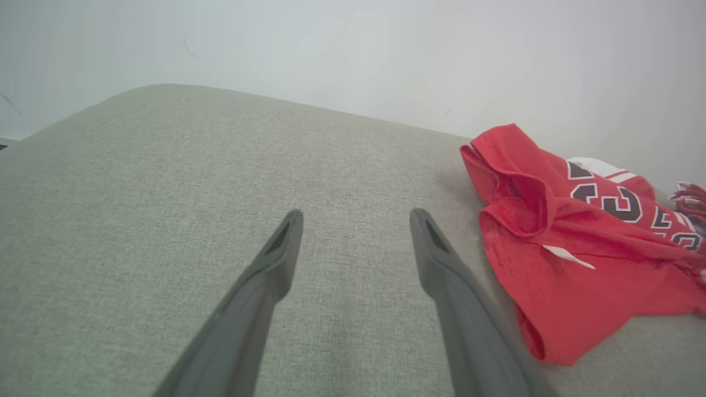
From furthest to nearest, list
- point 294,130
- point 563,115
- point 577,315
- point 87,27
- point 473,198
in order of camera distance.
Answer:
1. point 563,115
2. point 87,27
3. point 294,130
4. point 473,198
5. point 577,315

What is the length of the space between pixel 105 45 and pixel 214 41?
23.4cm

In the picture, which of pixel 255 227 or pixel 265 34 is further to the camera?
pixel 265 34

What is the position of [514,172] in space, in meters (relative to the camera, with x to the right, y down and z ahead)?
(0.137, -0.032, 0.225)

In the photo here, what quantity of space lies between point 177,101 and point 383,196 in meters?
0.317

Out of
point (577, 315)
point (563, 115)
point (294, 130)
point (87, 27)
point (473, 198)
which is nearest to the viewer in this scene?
point (577, 315)

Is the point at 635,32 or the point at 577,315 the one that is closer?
the point at 577,315

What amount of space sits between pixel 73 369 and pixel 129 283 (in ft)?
0.164

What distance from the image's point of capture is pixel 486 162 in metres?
0.245

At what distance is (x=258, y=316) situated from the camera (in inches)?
2.69

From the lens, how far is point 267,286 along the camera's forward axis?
7.6 centimetres

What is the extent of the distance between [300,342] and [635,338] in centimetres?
27.2

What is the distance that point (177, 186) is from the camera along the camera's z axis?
0.221m

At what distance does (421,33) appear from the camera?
0.536 m

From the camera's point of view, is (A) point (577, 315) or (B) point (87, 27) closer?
(A) point (577, 315)

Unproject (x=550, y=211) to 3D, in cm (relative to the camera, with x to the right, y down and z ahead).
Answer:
(16.2, 0.1, 21.5)

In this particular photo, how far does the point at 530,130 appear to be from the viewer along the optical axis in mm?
658

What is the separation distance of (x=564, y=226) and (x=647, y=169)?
0.825 metres

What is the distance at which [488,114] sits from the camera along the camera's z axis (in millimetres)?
637

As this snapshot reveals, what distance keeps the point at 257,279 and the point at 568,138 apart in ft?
2.842

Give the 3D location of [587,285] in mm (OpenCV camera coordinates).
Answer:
(197, 64, 216)

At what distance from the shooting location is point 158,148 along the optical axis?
0.257 meters

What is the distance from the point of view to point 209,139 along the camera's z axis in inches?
11.08
